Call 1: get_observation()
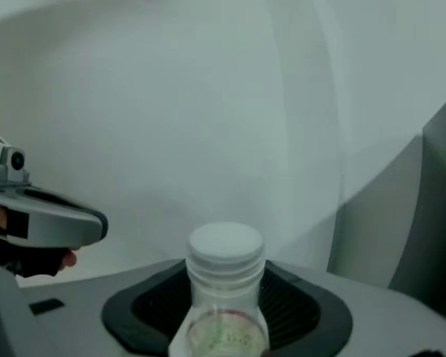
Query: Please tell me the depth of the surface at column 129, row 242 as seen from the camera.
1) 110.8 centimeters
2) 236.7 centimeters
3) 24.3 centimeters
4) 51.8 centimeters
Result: 3
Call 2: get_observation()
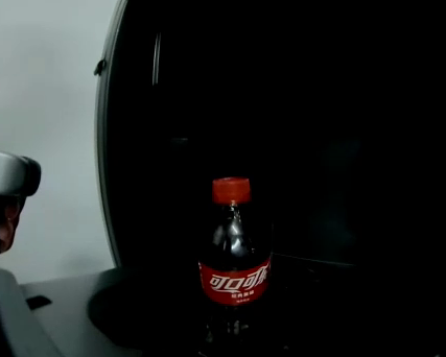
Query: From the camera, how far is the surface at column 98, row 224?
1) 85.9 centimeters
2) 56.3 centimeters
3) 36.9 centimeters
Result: 3
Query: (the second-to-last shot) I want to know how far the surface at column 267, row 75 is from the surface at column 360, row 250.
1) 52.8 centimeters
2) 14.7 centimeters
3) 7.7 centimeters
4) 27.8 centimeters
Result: 1
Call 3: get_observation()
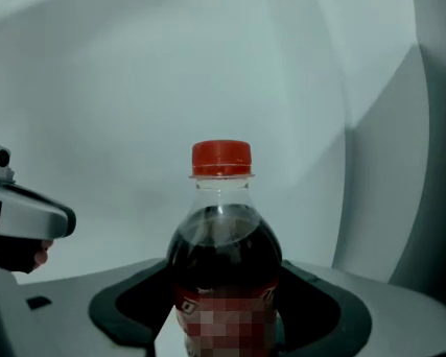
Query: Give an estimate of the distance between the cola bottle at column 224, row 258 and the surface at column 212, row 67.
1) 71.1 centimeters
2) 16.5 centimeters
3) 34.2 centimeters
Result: 3
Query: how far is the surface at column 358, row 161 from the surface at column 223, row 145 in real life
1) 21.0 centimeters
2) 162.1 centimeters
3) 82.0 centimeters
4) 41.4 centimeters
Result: 4
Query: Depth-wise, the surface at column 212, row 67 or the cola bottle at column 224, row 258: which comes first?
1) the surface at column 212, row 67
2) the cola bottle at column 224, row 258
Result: 2
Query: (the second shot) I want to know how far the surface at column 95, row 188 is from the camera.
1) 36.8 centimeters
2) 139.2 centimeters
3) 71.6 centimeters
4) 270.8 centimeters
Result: 1
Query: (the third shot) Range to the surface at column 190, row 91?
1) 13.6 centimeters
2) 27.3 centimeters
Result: 2
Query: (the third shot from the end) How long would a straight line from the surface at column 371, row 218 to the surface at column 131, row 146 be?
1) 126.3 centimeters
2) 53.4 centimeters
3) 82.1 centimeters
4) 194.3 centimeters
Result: 2
